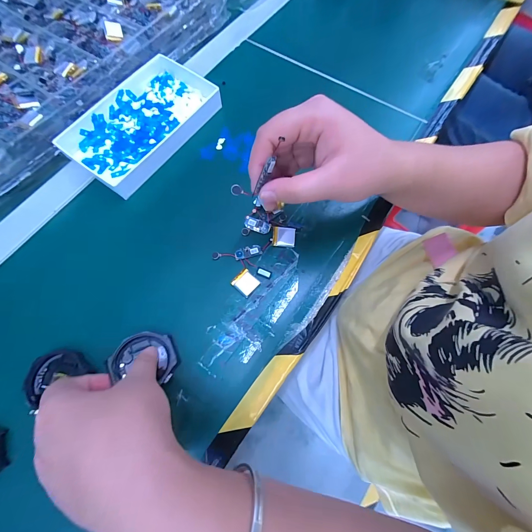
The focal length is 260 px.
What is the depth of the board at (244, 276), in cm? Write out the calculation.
Opposite edges: (271, 240), (245, 297)
True span ≈ 6.3 cm
Span in pixels = √((271 − 245)² + (297 − 240)²) = 63 px
Distance from the camera = focal length × true span ÷ span in pixels = 260 × 6.3 ÷ 63 = 26.0 cm
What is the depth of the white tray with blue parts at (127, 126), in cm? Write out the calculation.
Opposite edges: (88, 171), (192, 70)
True span ≈ 17.4 cm
Span in pixels = √((192 − 88)² + (171 − 70)²) = 145 px
Distance from the camera = focal length × true span ÷ span in pixels = 260 × 17.4 ÷ 145 = 31.2 cm
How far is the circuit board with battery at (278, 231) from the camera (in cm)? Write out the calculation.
Opposite edges: (244, 225), (295, 240)
True span ≈ 5.6 cm
Span in pixels = √((295 − 244)² + (240 − 225)²) = 53 px
Distance from the camera = focal length × true span ÷ span in pixels = 260 × 5.6 ÷ 53 = 27.5 cm
